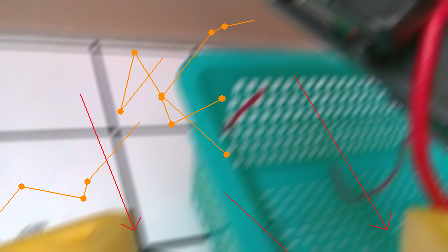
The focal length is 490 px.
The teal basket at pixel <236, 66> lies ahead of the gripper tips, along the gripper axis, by 22.0 centimetres.
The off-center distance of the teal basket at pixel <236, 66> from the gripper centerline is 1.8 centimetres left.
